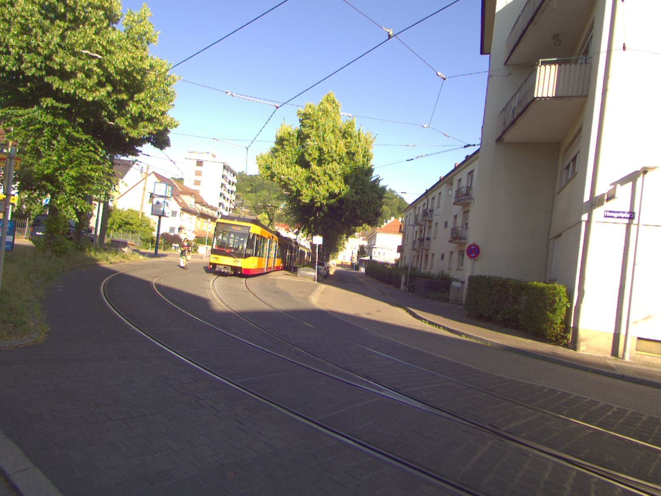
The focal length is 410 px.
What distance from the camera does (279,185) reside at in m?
33.8

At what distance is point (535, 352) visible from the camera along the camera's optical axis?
10.0 m

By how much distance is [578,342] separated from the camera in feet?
34.8

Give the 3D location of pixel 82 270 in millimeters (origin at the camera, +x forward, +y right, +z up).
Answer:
(15005, -9317, -816)

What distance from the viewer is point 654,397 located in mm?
7128

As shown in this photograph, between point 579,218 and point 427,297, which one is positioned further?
point 427,297

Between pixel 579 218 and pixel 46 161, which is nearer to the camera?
pixel 579 218

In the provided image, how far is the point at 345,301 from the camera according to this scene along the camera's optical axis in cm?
1723

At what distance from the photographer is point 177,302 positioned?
33.4 ft

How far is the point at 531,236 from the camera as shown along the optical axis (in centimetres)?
1594

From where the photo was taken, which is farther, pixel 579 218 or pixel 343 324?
pixel 579 218

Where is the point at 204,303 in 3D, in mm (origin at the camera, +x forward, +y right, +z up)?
(10789, -3378, -1424)

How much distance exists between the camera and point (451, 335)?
38.5ft

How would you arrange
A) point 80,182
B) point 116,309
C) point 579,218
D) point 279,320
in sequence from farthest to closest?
point 80,182 → point 579,218 → point 279,320 → point 116,309

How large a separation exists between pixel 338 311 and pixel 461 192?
75.3ft

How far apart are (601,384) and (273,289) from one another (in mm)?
12482

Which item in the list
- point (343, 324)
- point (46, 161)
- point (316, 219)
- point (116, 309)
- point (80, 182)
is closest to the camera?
point (116, 309)

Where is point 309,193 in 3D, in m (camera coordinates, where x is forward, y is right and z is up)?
(27.75, -1.46, 3.56)

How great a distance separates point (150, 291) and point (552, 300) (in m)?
11.4

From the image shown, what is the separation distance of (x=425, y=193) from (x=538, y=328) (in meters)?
34.9

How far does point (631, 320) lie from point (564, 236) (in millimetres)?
3624

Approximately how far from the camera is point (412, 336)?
1026 centimetres

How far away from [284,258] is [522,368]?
103ft
